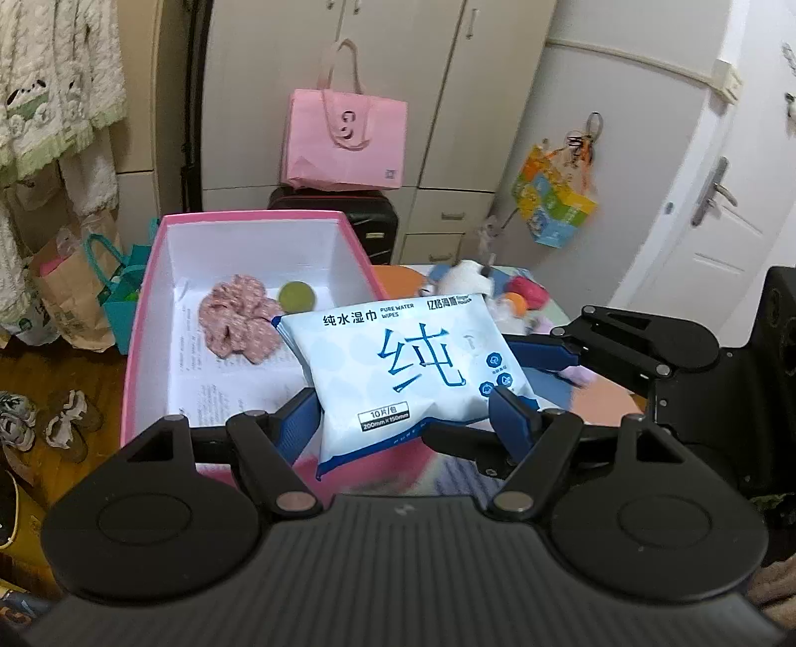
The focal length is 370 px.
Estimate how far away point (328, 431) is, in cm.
13.8
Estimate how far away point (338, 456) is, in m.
0.142
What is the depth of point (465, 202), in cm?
132.9
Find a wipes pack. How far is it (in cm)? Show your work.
Position in the image: (388, 367)
Edge pixels: (377, 301), (422, 426)
Size in pixels = sqrt((422 - 377)**2 + (426 - 301)**2) = 133 px
True size ~ 6.3 cm
Distance from the camera = focal length * true size / size in pixels = 370 * 6.3 / 133 = 17.5 cm
